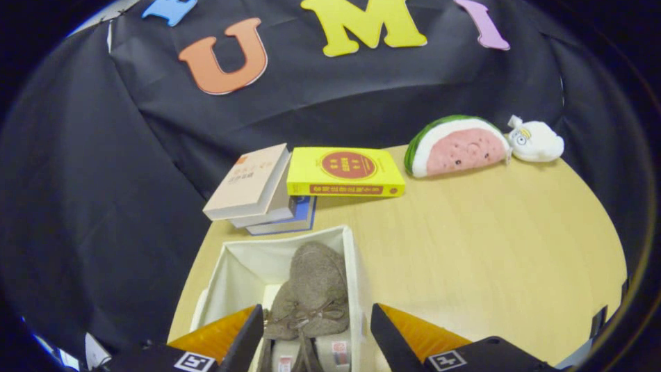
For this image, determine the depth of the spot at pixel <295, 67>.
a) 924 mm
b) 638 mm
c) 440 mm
b)
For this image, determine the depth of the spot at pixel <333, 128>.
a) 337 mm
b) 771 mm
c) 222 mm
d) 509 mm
b)
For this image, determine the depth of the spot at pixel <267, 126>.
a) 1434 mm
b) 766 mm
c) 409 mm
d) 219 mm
b)
